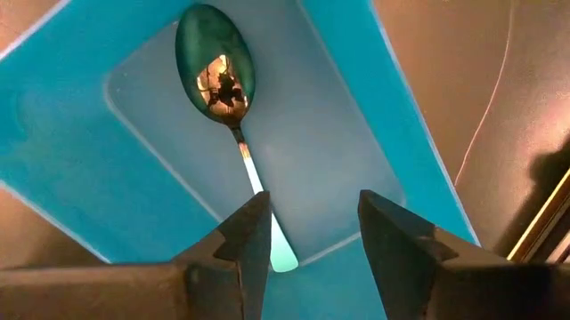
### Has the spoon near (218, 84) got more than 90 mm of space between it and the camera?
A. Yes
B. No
A. Yes

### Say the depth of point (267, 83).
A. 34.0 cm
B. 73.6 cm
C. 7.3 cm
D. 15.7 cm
D. 15.7 cm

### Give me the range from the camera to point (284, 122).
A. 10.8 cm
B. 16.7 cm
B. 16.7 cm

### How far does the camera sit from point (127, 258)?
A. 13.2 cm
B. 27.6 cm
A. 13.2 cm

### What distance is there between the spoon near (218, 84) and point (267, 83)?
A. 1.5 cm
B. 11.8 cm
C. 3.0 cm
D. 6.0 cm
C. 3.0 cm

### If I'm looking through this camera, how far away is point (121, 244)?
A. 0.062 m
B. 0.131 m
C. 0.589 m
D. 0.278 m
B. 0.131 m

